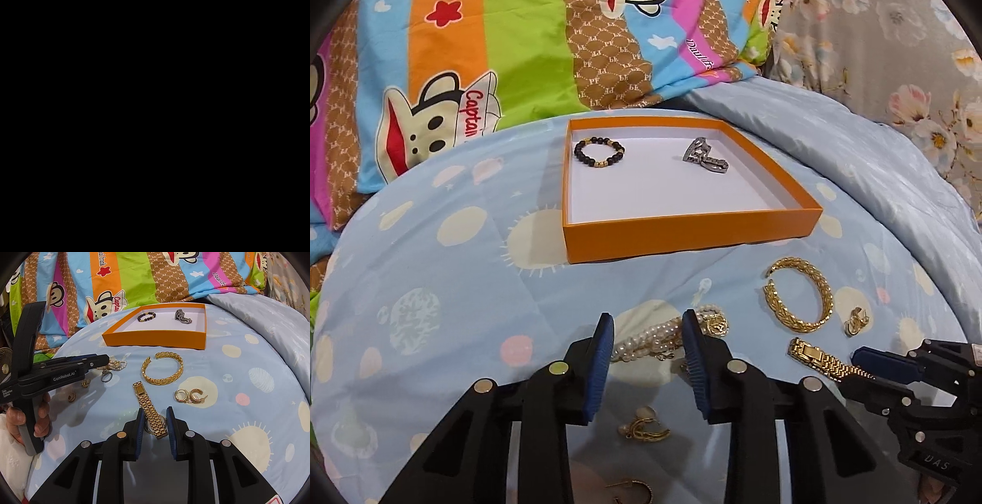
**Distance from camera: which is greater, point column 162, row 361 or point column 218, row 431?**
point column 162, row 361

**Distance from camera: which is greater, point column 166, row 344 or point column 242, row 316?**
point column 242, row 316

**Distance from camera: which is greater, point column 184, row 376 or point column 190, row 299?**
point column 190, row 299

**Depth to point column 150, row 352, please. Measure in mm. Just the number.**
197

